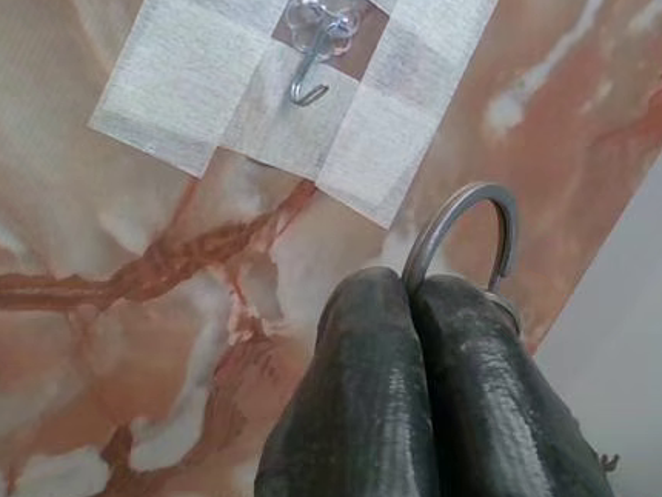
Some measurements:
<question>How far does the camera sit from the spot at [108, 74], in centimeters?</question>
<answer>Depth: 16.5 centimeters.</answer>
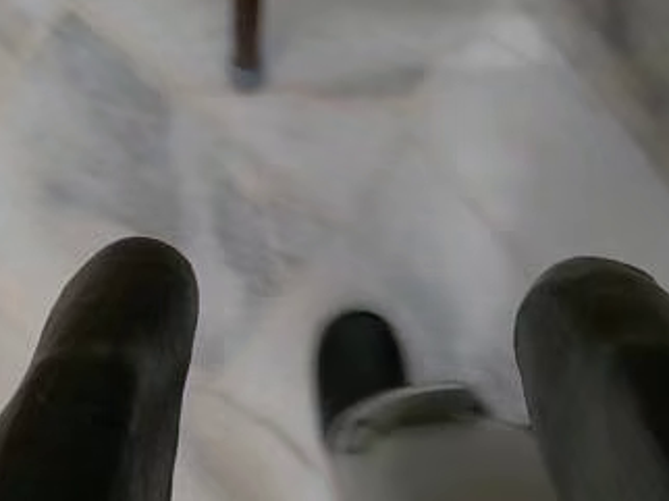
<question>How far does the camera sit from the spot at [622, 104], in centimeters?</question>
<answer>Depth: 62.2 centimeters.</answer>
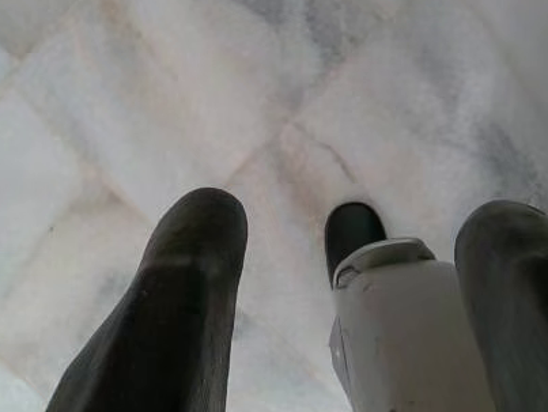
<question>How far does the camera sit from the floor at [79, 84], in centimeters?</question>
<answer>Depth: 63.0 centimeters.</answer>
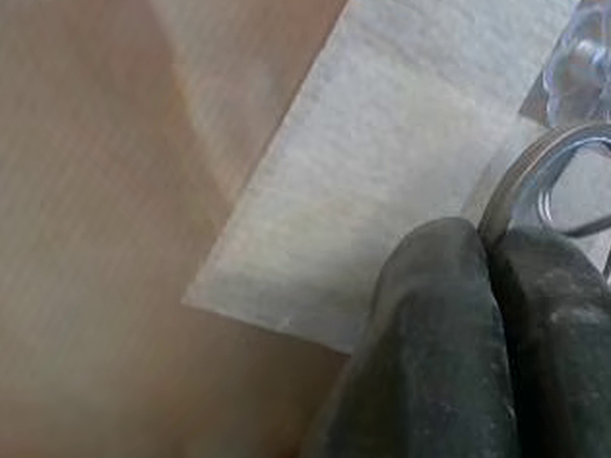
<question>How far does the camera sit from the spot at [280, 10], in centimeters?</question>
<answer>Depth: 9.5 centimeters.</answer>
